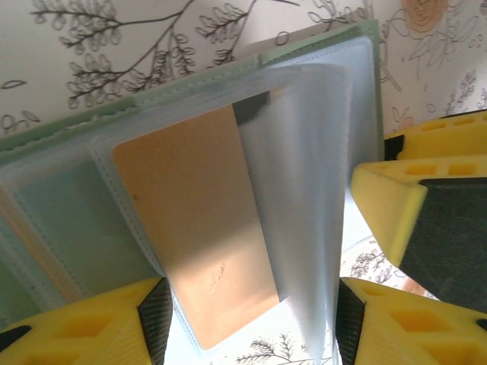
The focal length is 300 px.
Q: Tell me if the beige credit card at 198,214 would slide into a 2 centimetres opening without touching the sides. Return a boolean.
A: false
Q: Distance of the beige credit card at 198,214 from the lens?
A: 10.1 centimetres
